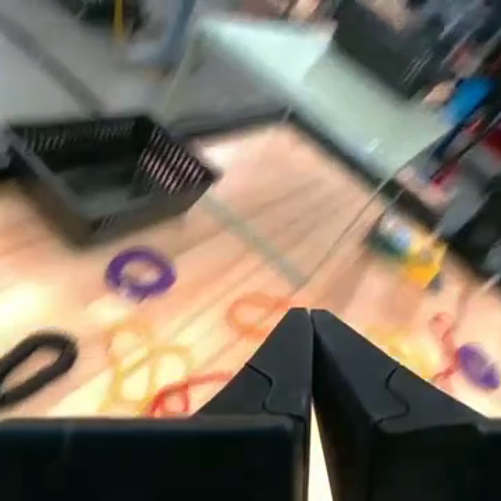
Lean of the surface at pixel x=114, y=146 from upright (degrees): 5 degrees
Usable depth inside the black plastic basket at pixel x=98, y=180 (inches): 2.0 inches
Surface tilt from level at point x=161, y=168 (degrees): 81 degrees
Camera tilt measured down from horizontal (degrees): 36 degrees
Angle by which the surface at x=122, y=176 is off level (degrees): 0 degrees
